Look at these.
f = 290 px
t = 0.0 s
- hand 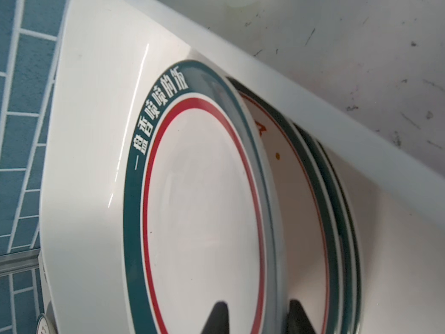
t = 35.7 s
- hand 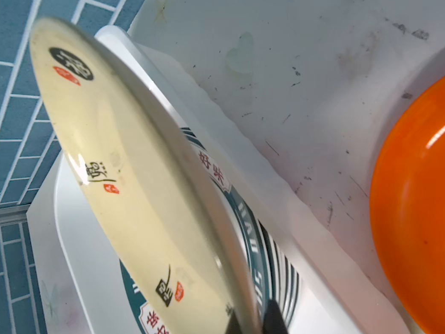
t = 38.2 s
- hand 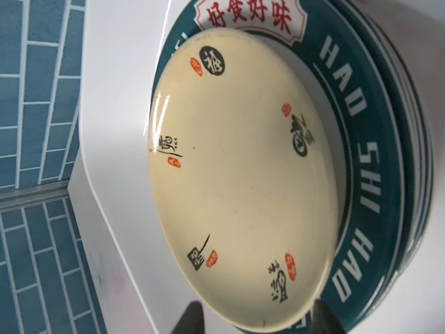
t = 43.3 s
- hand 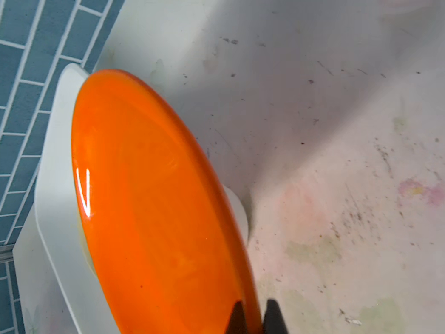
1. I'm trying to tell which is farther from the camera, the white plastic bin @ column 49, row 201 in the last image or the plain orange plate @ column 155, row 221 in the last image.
white plastic bin
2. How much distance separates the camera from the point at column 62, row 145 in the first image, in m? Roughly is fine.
0.28
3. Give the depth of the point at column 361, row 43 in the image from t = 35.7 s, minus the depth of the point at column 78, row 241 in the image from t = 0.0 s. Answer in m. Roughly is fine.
-0.13
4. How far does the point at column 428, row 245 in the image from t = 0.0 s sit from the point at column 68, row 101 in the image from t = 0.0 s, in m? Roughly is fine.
0.28
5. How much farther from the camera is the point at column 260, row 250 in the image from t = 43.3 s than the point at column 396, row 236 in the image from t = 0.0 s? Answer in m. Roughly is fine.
0.16
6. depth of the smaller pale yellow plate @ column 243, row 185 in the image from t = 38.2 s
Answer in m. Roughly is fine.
0.16
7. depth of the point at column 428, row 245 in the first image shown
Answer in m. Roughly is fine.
0.11
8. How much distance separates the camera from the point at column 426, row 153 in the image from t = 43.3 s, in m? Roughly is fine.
0.18
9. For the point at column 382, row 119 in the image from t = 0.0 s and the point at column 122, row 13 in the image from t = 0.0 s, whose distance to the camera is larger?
point at column 122, row 13 in the image from t = 0.0 s
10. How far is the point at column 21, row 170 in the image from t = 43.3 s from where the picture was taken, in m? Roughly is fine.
0.68
